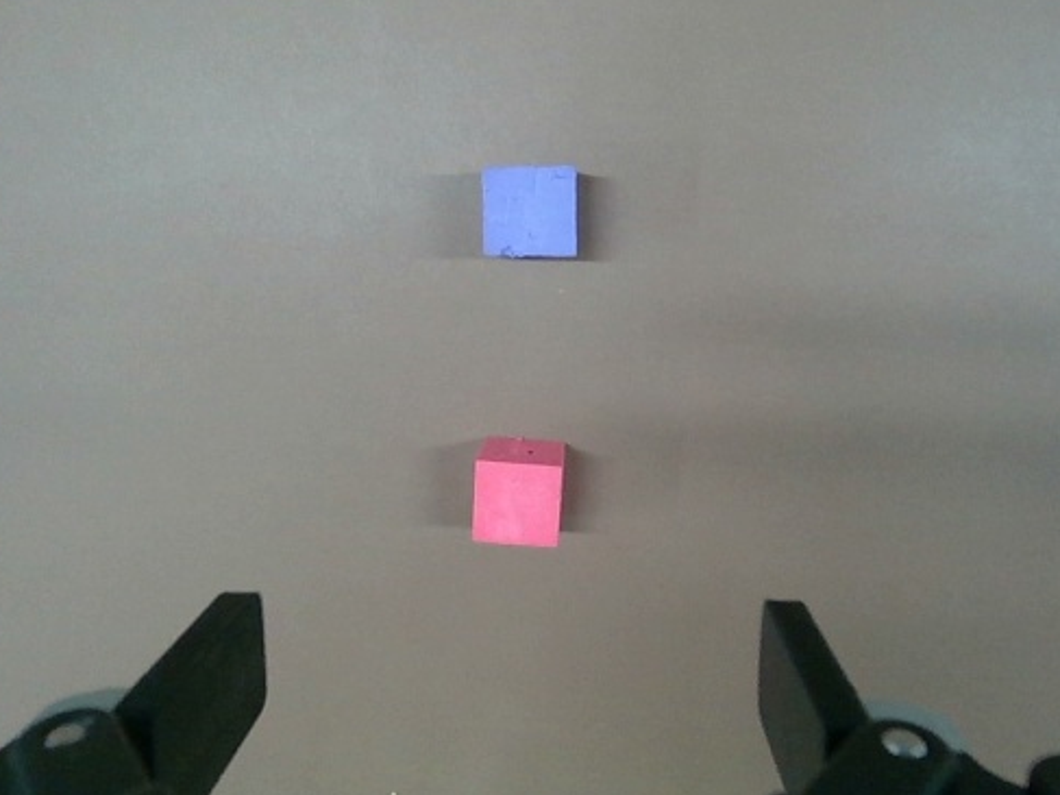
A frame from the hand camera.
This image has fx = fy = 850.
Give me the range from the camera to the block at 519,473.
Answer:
22.8 in.
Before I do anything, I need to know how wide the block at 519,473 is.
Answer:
2.3 in.
